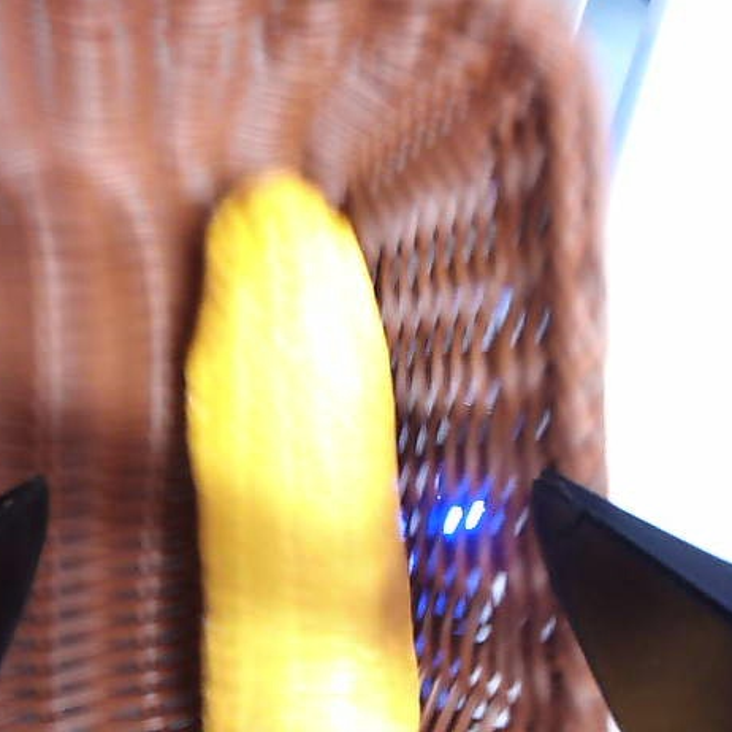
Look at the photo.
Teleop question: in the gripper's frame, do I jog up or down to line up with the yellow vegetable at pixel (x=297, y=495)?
down
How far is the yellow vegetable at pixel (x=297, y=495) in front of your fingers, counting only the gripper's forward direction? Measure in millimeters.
around 50mm
